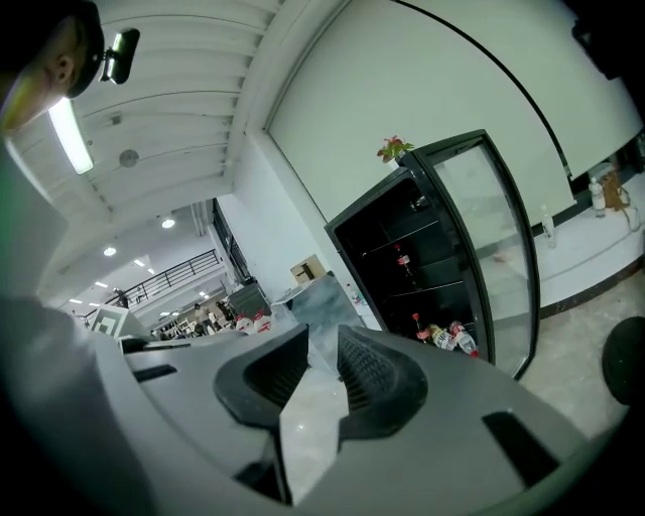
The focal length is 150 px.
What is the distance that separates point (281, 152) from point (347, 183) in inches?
37.11

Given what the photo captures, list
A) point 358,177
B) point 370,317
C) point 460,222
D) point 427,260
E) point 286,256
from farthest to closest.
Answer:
1. point 286,256
2. point 370,317
3. point 358,177
4. point 427,260
5. point 460,222

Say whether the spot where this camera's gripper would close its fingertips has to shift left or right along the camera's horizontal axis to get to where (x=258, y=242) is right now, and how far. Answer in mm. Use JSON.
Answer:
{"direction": "left", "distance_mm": 996}

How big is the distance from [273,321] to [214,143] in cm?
241.7

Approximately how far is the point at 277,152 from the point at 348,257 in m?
1.60

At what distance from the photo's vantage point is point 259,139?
1423mm

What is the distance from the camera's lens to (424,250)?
606mm

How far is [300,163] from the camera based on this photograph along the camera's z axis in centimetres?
138.2

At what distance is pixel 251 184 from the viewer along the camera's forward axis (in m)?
1.78

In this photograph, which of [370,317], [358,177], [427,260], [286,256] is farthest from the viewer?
[286,256]

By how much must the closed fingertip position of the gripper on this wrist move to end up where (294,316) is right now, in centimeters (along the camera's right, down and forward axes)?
(-18.7, 39.2, 90.5)

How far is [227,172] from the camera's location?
6.660 feet

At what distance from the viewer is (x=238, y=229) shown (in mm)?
2764

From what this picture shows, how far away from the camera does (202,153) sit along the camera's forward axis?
5.004 feet

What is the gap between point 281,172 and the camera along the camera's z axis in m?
1.42

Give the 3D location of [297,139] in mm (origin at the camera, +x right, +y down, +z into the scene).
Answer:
(-240, -1119, 1273)

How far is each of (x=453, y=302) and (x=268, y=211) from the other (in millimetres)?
1855

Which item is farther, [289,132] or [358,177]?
[289,132]

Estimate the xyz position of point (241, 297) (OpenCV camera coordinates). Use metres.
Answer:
(-1.243, 0.678, 2.123)

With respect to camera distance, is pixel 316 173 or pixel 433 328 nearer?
pixel 433 328

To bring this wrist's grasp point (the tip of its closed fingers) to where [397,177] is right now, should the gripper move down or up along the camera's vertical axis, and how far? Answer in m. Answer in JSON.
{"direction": "up", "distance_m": 0.244}

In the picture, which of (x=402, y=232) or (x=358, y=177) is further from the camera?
(x=358, y=177)

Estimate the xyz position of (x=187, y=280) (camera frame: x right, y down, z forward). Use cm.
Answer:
(-569.7, 114.6, 515.2)

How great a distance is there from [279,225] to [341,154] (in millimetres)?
986

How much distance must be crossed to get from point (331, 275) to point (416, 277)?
0.78 metres

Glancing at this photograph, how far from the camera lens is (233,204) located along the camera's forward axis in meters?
2.49

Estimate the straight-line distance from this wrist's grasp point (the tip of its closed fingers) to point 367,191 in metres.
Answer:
0.41
